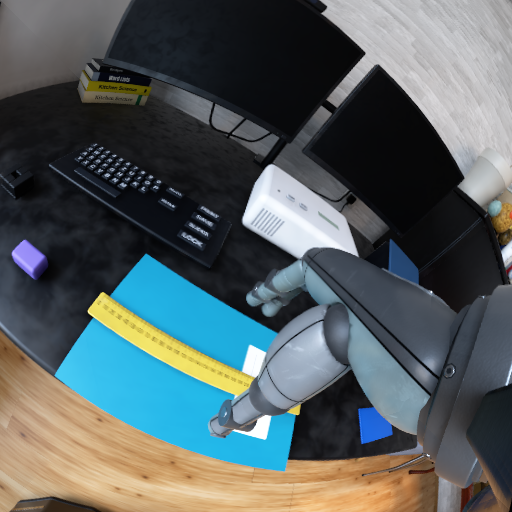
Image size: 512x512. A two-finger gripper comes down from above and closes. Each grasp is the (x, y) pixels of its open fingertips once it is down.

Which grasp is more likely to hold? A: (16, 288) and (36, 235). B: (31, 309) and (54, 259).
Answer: A

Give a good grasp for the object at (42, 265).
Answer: [[18, 277], [42, 249]]

